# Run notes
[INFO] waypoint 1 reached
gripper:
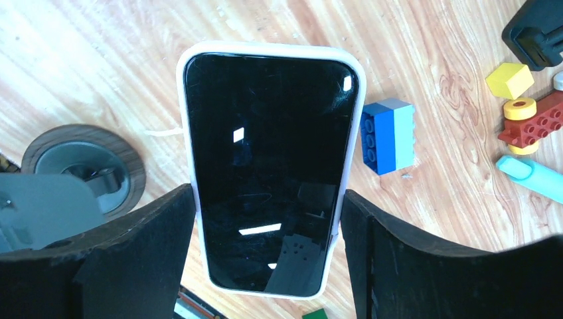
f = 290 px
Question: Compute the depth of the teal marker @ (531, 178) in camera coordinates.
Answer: 33.7 centimetres

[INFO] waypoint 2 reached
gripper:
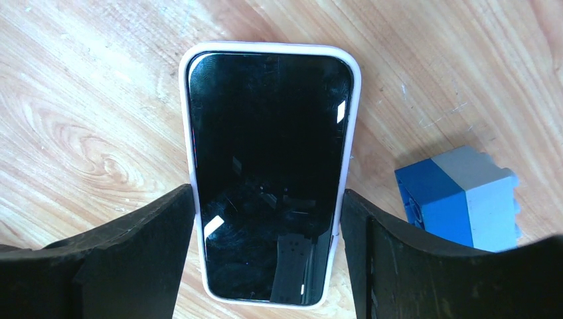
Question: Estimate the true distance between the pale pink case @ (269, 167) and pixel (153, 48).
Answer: 7.2 centimetres

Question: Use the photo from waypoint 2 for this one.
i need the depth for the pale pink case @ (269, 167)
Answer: 13.1 centimetres

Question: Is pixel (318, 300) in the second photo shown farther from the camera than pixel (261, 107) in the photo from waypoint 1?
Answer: Yes

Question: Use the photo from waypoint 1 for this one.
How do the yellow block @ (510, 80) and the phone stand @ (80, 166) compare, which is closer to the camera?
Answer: The phone stand

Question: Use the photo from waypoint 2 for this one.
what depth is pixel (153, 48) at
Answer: 12.2 centimetres

